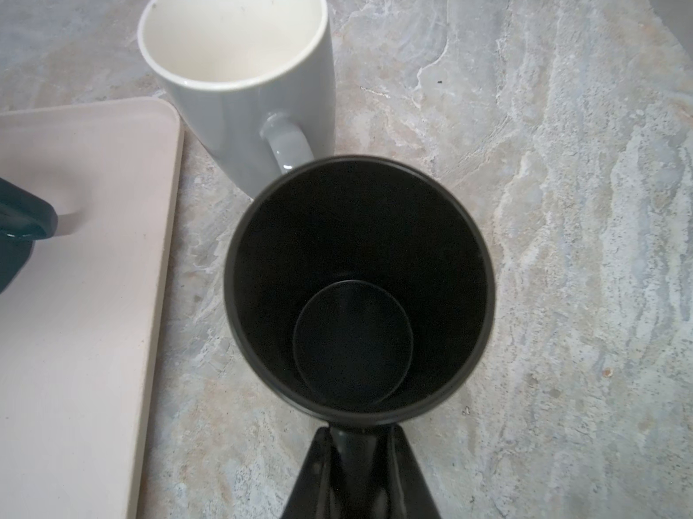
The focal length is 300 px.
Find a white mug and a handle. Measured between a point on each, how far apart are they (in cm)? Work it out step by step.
White mug: at (235, 47), depth ~ 16.1 cm
Handle: at (282, 134), depth ~ 12.4 cm
Gap across the image ~ 6.9 cm
Depth gap = 16.1 - 12.4 = 3.7 cm
Distance = sqrt(gap across the image**2 + depth gap**2) = sqrt(6.9**2 + 3.7**2) = 7.8 cm
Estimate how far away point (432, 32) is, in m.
0.288
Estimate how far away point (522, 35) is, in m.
0.284
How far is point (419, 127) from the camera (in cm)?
24.5
